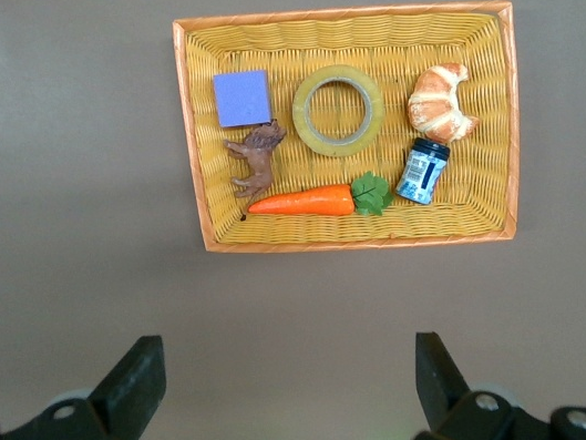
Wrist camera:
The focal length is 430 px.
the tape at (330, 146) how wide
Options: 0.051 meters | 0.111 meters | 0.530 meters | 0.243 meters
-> 0.111 meters
